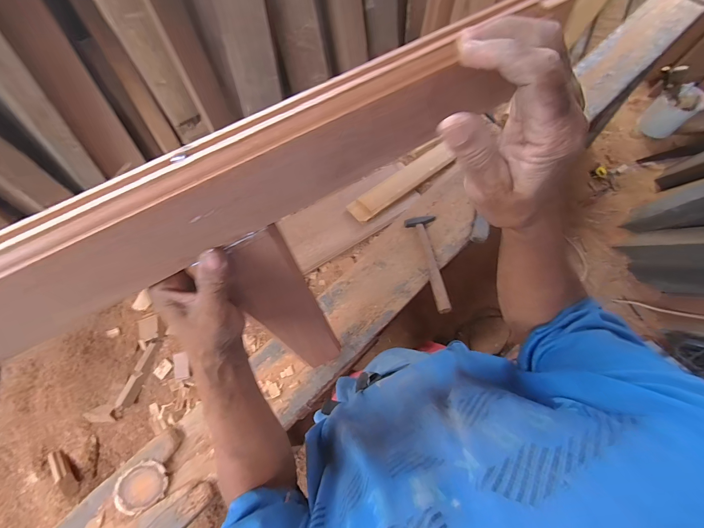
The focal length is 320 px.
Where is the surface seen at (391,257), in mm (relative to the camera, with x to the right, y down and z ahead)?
(111, -19, 889)

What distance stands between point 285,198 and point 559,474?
0.925ft

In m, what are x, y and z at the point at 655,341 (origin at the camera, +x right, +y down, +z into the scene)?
(1.266, 0.324, 1.320)

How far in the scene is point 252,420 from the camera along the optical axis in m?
0.35

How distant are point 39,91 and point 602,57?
1650 mm

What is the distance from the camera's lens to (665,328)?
4.480 feet

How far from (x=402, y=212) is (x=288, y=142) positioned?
0.95 m

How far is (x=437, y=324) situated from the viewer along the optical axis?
145.2 cm

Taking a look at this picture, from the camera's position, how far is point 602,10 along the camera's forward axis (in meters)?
1.41

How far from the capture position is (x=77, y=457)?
937 millimetres

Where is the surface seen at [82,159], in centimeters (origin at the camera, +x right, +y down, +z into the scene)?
(-72.8, -28.2, 85.3)

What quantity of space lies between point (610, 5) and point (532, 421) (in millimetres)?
1982

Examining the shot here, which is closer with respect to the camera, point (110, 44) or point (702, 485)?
point (702, 485)

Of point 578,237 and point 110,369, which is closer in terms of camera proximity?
point 110,369

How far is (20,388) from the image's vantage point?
36.49 inches

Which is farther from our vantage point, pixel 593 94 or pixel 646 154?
pixel 646 154

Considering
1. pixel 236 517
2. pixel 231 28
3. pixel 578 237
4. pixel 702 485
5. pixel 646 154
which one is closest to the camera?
pixel 702 485

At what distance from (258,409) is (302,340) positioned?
0.19m

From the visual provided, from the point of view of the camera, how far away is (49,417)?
93.8cm

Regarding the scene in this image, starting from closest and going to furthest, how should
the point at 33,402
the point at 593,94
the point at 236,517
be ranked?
the point at 236,517 < the point at 33,402 < the point at 593,94

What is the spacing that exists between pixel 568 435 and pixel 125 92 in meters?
1.26

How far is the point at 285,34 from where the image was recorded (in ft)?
2.99

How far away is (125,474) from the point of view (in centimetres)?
65.6
